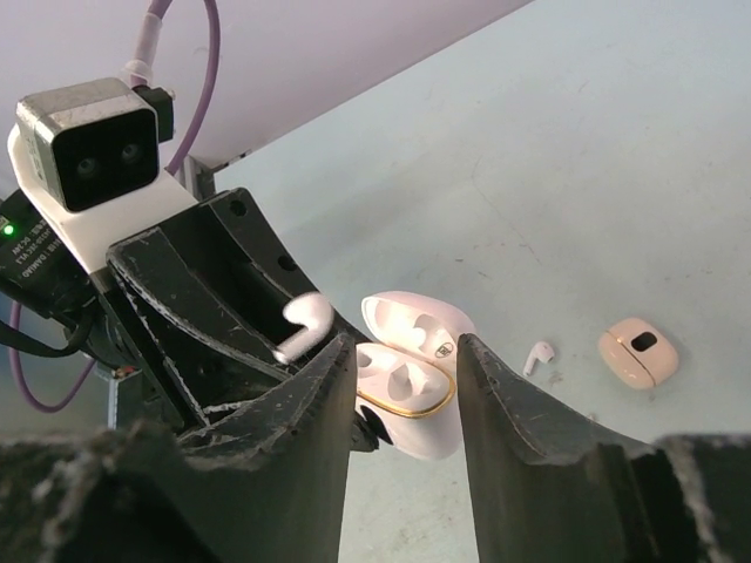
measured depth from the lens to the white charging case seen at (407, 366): 17.0 cm
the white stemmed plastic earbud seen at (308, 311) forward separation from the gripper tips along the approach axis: 4.2 cm
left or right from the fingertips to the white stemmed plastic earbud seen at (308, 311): left
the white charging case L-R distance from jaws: right by 0.1 cm
